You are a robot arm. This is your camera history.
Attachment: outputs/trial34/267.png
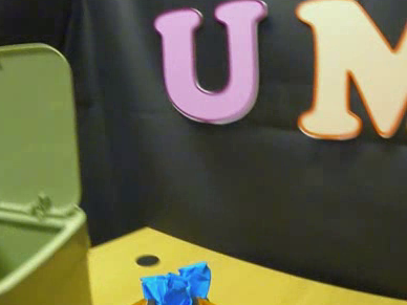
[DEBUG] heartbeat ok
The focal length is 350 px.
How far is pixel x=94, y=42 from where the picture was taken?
91.2 centimetres.
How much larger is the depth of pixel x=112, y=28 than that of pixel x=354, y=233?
29.8 centimetres.
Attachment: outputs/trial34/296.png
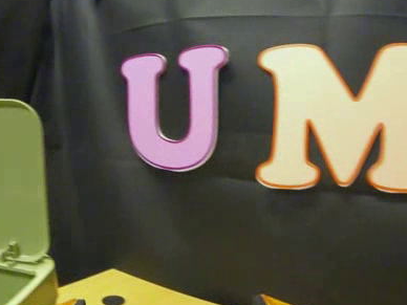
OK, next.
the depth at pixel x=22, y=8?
93.9 centimetres.
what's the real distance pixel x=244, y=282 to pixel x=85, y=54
76.4 centimetres.
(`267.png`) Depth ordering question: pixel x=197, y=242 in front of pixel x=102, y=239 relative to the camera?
Yes.
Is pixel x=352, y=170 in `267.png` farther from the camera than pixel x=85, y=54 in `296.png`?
No.
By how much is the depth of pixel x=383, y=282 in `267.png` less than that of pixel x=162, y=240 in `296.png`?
19.6 centimetres.
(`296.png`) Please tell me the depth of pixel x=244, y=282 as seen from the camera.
63.4 centimetres.
